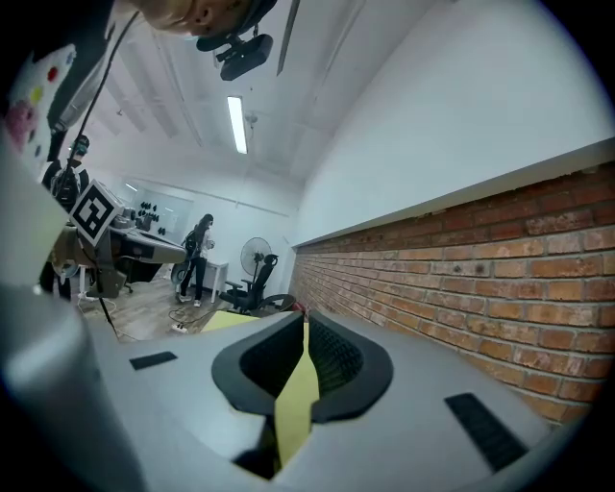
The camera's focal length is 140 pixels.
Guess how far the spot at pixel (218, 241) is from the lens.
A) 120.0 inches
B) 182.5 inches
A

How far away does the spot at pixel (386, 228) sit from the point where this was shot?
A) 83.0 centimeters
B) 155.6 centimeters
A

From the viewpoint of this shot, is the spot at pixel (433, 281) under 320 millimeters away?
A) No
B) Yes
A

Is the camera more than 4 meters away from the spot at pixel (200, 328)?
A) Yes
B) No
B

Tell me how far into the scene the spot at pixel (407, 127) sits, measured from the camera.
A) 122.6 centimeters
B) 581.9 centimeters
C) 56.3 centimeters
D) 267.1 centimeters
C

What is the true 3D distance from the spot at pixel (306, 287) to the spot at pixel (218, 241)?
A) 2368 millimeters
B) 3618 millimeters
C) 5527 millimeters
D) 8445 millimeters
A

